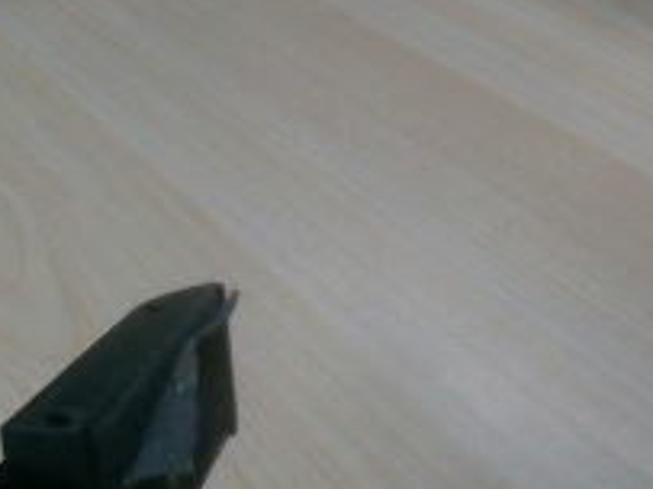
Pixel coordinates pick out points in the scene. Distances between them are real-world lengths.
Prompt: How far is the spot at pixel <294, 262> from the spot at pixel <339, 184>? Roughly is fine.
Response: 26 millimeters

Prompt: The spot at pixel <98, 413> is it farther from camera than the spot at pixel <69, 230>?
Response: No

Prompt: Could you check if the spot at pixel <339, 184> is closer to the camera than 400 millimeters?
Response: Yes

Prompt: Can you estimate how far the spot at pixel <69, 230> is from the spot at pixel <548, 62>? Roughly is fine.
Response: 140 millimeters

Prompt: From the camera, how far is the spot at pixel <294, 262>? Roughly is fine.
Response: 174 millimeters

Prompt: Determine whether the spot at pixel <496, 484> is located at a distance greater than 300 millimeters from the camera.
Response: No

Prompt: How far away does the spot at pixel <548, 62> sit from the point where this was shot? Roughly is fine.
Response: 194 millimeters

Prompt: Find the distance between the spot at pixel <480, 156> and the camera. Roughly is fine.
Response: 179 millimeters

